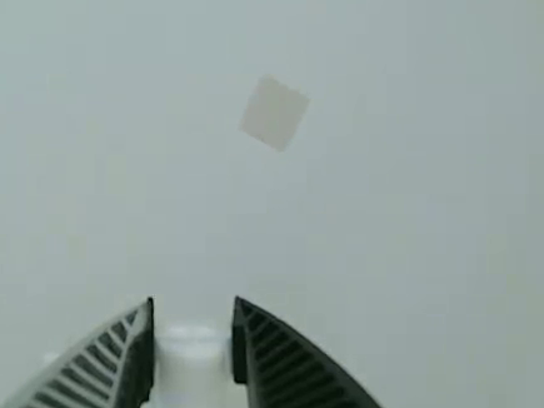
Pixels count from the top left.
the point at (263, 265) depth from viewpoint (centimeters):
58.8
the point at (65, 98) z distance from camera (centimeters):
47.9
shallower of the point at (283, 138) and the point at (99, 388):
point at (99, 388)
distance camera to the point at (144, 94) (centimeters):
50.4
distance the point at (144, 94) to the point at (283, 138) (centimeters):
14.4
the point at (46, 264) compared to the point at (469, 119), nearer:
point at (46, 264)
point-to-point distance the point at (469, 119)–the point at (46, 264) (centimeters):
46.2
point-to-point distance the point at (65, 98)–the point at (263, 265) (centimeters):
25.5
